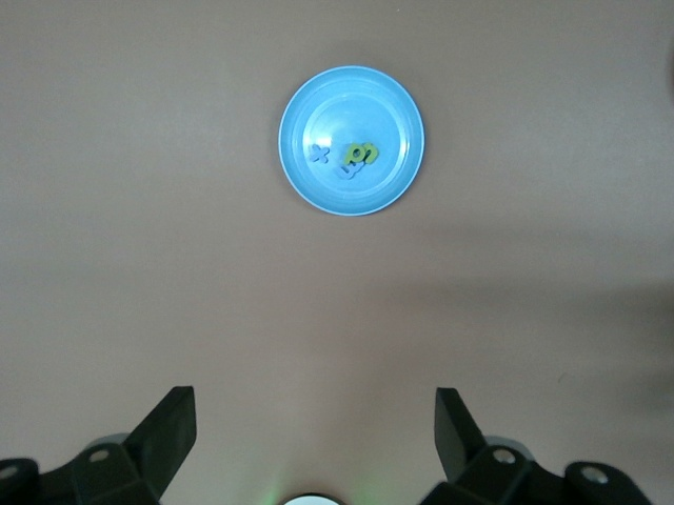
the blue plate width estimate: 19.9 cm
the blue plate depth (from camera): 57.3 cm
